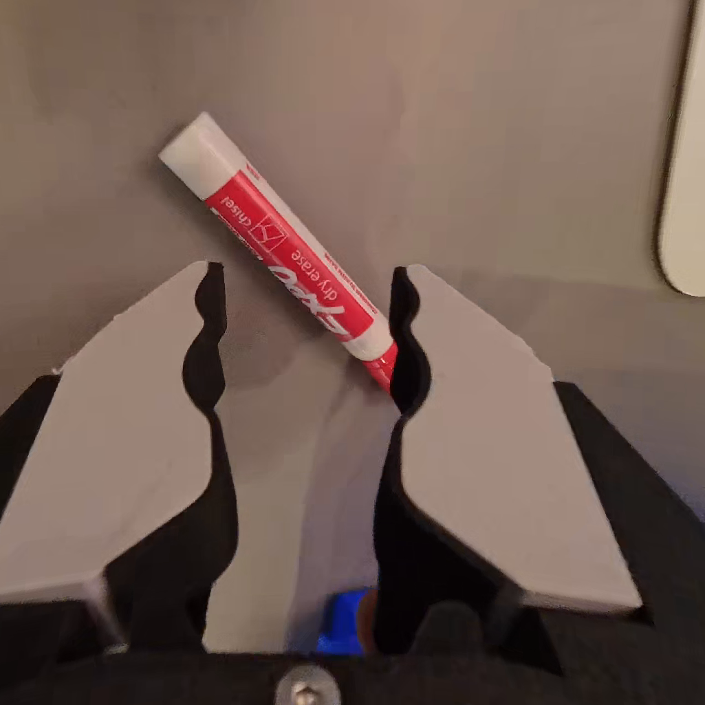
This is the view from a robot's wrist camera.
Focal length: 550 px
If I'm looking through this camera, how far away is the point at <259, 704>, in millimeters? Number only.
50
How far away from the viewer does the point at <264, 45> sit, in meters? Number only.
0.161
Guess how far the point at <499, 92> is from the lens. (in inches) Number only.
7.9
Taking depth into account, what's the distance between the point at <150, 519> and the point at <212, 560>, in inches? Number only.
0.4
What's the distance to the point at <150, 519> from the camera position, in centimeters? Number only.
6.8
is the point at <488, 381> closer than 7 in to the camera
yes
